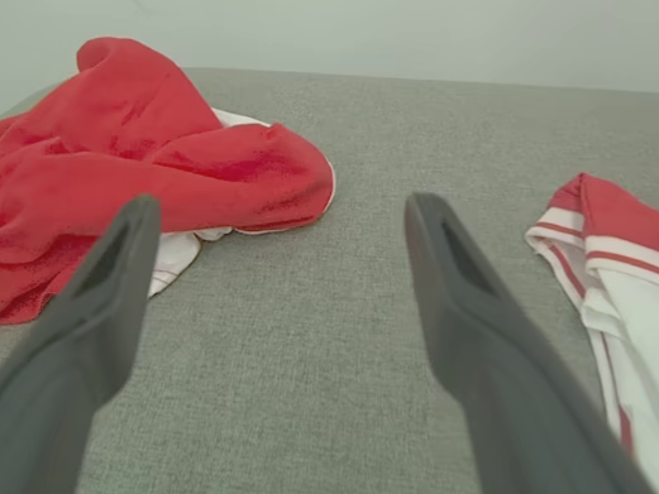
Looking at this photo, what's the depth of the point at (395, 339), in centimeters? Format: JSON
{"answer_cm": 25.8}
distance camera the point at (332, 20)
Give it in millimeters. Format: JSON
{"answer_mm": 624}
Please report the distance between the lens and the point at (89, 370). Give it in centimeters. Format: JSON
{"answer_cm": 7.9}
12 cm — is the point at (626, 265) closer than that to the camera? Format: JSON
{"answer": false}
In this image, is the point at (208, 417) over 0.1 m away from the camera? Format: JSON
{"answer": true}
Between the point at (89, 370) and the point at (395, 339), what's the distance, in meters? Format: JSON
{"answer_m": 0.189}
